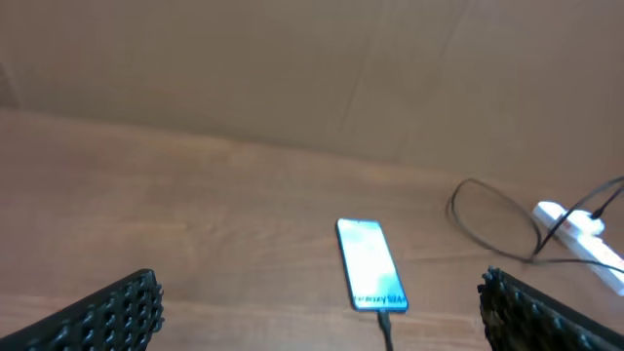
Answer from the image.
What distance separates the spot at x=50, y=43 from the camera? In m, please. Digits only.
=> 0.560
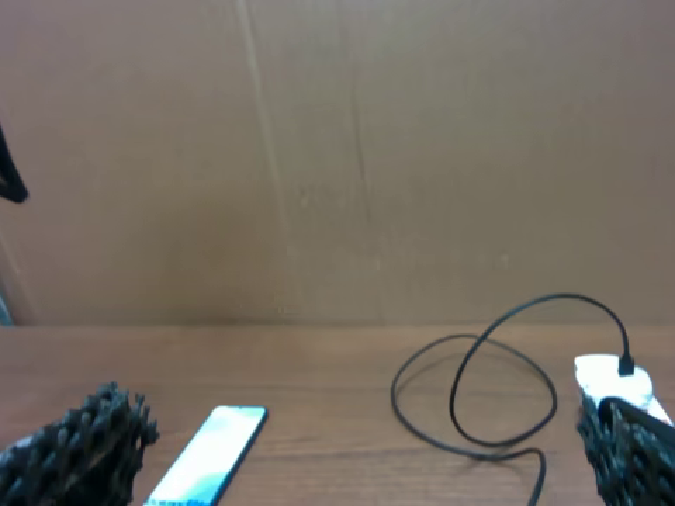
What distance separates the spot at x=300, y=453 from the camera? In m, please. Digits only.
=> 0.512
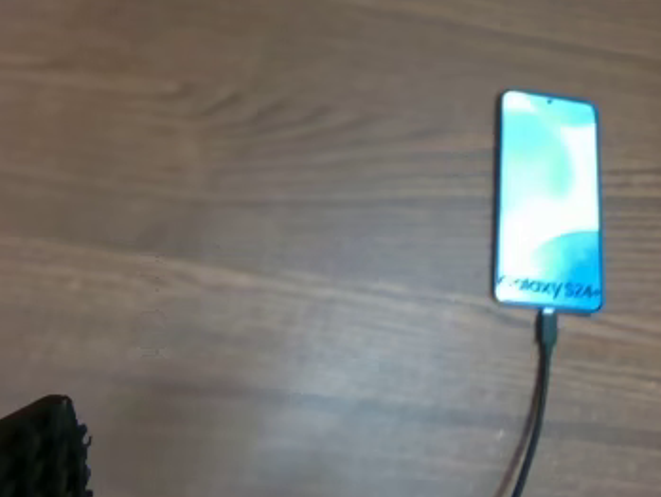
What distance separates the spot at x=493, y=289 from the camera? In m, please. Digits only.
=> 0.402
